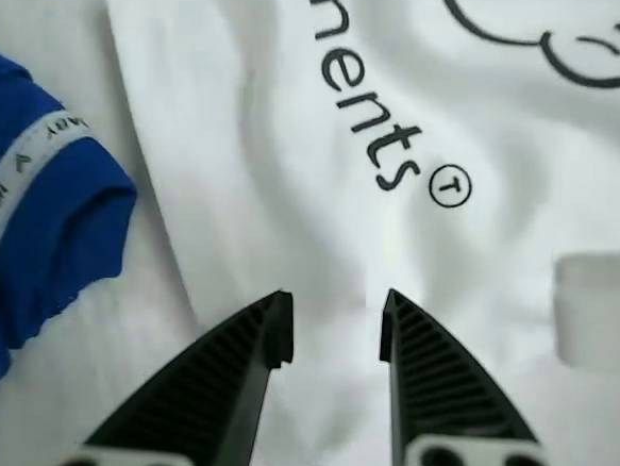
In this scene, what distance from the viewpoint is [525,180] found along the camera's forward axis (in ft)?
0.50

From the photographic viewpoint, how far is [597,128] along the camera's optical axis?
0.15 m

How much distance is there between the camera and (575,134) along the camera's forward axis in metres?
0.15

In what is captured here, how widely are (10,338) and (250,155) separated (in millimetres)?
99

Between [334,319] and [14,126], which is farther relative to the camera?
[334,319]

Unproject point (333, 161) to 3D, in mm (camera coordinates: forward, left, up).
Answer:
(153, -7, 23)

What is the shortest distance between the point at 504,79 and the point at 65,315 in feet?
0.54

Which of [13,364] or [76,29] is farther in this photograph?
[13,364]

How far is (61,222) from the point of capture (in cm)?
14.4

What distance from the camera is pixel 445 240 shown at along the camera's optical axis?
158mm

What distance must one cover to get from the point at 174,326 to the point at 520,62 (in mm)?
140

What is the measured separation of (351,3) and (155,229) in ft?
0.31

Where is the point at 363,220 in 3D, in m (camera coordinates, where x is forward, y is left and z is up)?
(0.158, -0.018, 0.004)

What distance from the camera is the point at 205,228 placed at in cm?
15.9

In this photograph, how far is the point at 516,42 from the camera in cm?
14.3

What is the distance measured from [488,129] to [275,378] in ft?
0.36

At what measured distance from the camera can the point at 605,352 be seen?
0.16 meters

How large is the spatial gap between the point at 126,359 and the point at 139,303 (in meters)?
0.02

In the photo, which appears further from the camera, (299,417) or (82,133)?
(299,417)

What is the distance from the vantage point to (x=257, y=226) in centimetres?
15.8

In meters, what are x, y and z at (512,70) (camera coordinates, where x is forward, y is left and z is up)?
(0.145, -0.061, 0.049)
